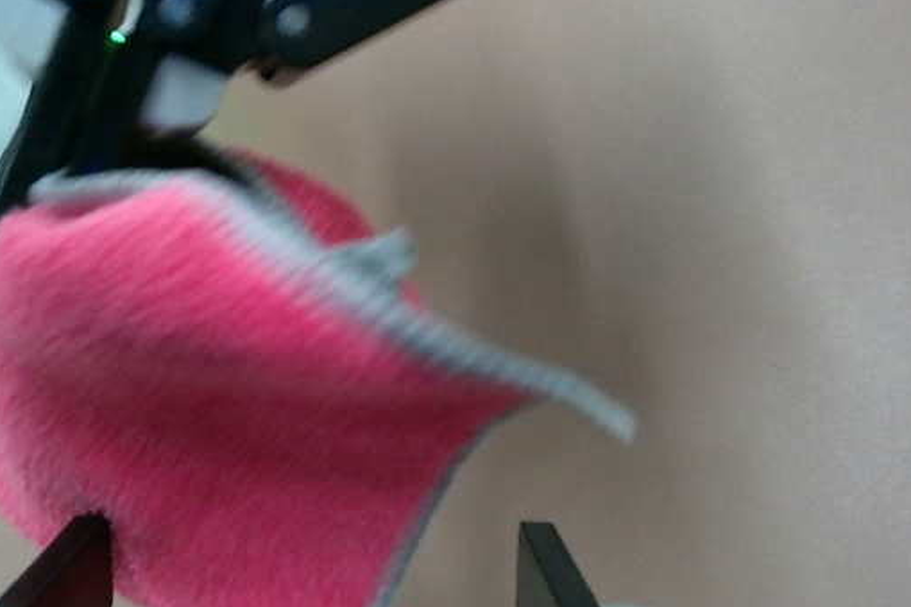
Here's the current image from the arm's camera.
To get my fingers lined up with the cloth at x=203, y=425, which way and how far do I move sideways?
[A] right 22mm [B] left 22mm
B
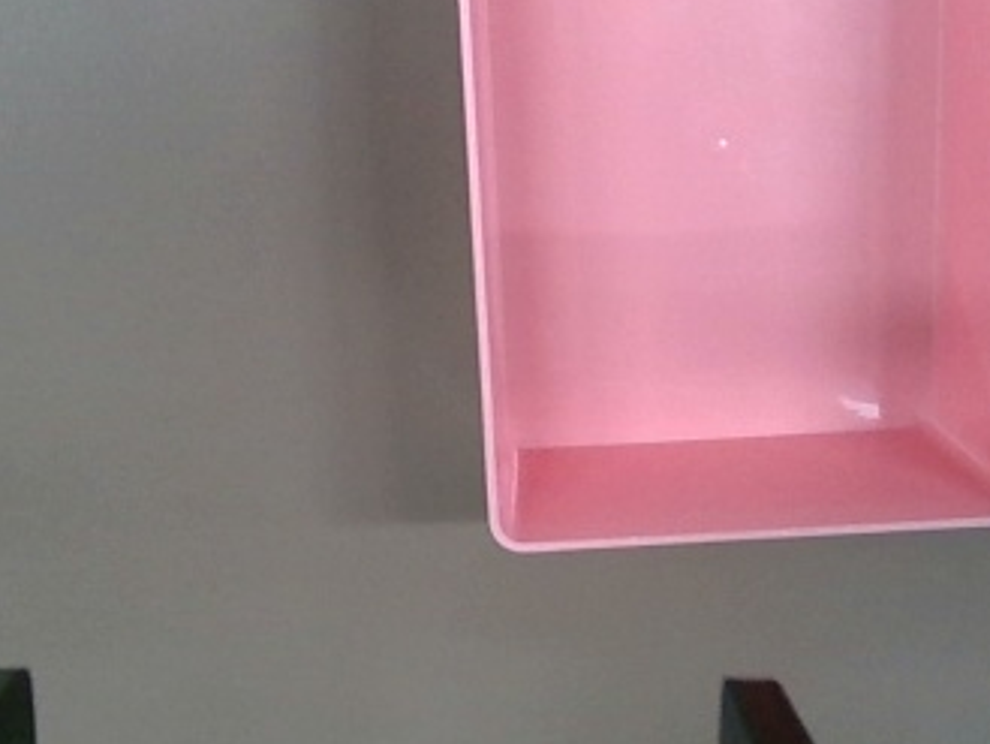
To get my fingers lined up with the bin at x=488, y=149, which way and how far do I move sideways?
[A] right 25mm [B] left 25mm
A
